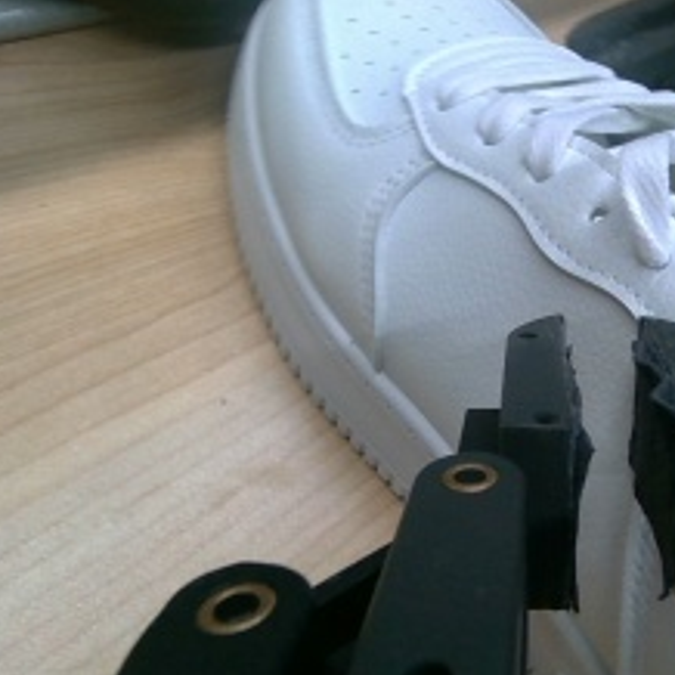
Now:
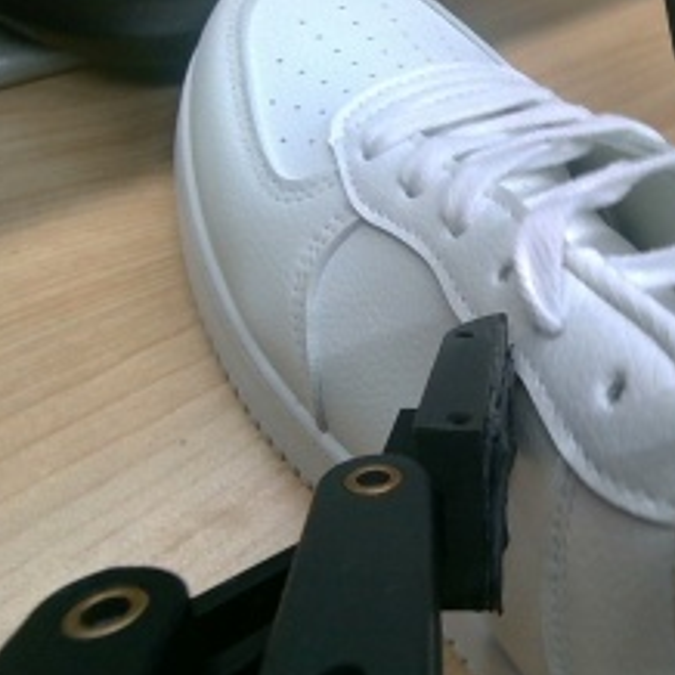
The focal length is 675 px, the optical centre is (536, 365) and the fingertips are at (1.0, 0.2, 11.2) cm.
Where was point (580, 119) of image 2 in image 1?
[642, 93]
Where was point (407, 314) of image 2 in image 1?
[481, 254]
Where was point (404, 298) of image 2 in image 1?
[479, 239]
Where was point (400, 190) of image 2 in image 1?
[478, 138]
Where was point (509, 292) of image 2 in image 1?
[605, 231]
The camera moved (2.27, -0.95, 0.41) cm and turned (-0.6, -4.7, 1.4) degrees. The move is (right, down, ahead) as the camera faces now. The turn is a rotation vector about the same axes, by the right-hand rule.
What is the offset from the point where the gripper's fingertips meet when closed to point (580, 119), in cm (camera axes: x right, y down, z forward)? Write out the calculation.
Match in image 1: (642, 93)
Lens distortion: small
With the camera's turn undone = (642, 93) rotated by (0.6, 4.7, -1.4) degrees = (693, 77)
Shift in x = 693 - 580 = 113 px
Pixels from centre = 693 - 536 = 157 px
Depth = (focal length * move right - pixels from centre * move ahead) / shift = (675 * 2.27 - 157 * 0.41) / 113 = (1532.25 - 64.37) / 113 = 1467.88 / 113 = 13.0 cm
Right of the camera = (x - centre x) * depth / focal length = (580 - 536) * 13.0 / 675 = 0.8 cm
Down from the camera = (y - centre y) * depth / focal length = (119 - 365) * 13.0 / 675 = -4.7 cm
Offset = (right, down, depth) - fingertips = (0.8, -4.7, 13.0) - (1.0, 0.2, 11.2) = (-0.2, -4.9, 1.8) cm
Between the fingers? no
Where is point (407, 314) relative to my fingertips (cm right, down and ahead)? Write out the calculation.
Match in image 1: (481, 254)
Lens distortion: small
With the camera's turn undone = (481, 254) rotated by (0.6, 4.7, -1.4) degrees = (534, 248)
Shift in x = 534 - 407 = 127 px
Pixels from centre = 534 - 536 = -2 px
Depth = (focal length * move right - pixels from centre * move ahead) / shift = (675 * 2.27 - (-2) * 0.41) / 127 = (1532.25 - (-0.82)) / 127 = 1533.07 / 127 = 12.1 cm
Right of the camera = (x - centre x) * depth / focal length = (407 - 536) * 12.1 / 675 = -2.3 cm
Down from the camera = (y - centre y) * depth / focal length = (314 - 365) * 12.1 / 675 = -0.9 cm
Offset = (right, down, depth) - fingertips = (-2.3, -0.9, 12.1) - (1.0, 0.2, 11.2) = (-3.3, -1.1, 0.9) cm
Between the fingers? maybe
